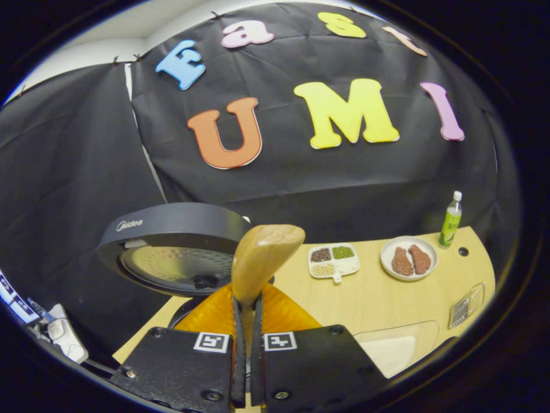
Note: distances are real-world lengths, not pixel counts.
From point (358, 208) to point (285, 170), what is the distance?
1.117ft

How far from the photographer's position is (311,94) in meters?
0.568

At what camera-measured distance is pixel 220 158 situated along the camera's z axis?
713 millimetres

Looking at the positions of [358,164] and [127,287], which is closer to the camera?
[358,164]

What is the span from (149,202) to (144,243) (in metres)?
0.726

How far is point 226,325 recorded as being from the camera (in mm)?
77

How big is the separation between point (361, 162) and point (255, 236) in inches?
26.29

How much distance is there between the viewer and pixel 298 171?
0.692 metres

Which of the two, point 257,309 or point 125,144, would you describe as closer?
point 257,309

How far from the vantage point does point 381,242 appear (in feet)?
1.960

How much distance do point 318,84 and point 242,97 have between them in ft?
1.017

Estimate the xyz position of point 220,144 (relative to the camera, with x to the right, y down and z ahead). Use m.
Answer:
(-0.216, -0.292, 0.690)

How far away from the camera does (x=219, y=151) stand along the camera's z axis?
702 mm

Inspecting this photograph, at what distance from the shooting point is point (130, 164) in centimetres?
59.7

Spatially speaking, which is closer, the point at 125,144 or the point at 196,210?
the point at 196,210

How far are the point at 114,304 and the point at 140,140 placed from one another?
104.3cm

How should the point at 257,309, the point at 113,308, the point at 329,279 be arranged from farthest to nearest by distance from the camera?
1. the point at 113,308
2. the point at 329,279
3. the point at 257,309

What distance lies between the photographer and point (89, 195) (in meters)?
0.570

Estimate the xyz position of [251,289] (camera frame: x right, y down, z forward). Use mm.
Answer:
(-13, 58, 103)

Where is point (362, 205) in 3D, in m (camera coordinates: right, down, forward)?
(0.355, -0.008, 0.682)

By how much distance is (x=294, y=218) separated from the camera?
2.500 ft

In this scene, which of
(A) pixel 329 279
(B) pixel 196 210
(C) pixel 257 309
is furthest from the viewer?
(A) pixel 329 279

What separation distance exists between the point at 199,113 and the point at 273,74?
36.2 cm
